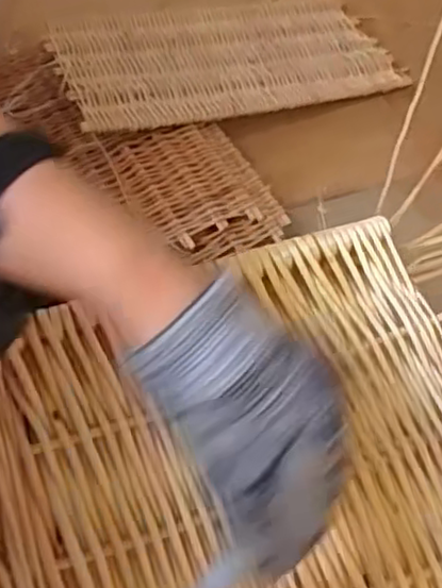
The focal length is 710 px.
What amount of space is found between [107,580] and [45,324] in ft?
0.498

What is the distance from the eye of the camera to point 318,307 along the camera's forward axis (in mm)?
496

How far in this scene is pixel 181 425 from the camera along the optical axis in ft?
1.501

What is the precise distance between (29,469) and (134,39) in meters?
0.770

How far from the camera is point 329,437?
0.950ft

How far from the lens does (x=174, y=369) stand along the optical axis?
0.284 metres

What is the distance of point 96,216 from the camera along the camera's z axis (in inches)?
11.58

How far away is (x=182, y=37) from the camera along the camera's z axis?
106.4 cm

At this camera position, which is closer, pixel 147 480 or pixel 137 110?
pixel 147 480

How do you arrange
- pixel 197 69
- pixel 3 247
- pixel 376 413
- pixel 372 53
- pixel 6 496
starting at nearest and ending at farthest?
pixel 3 247
pixel 6 496
pixel 376 413
pixel 197 69
pixel 372 53

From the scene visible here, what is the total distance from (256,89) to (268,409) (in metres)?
0.839

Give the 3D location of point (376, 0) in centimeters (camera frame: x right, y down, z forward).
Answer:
(26.5, -50.5, 120.3)

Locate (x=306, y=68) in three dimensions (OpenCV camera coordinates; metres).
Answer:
(0.133, -0.357, 1.109)

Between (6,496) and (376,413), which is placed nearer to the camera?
(6,496)

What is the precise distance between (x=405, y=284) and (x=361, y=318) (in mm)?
43

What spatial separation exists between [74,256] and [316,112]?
0.862 m

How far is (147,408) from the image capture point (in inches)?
17.91

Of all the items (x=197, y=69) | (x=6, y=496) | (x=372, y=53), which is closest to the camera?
(x=6, y=496)

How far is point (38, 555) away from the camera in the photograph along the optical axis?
1.380 feet

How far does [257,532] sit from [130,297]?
0.354 ft

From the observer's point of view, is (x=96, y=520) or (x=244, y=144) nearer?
(x=96, y=520)

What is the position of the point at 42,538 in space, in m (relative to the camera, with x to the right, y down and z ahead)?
(-0.104, 0.139, 0.424)

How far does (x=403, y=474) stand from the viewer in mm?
471
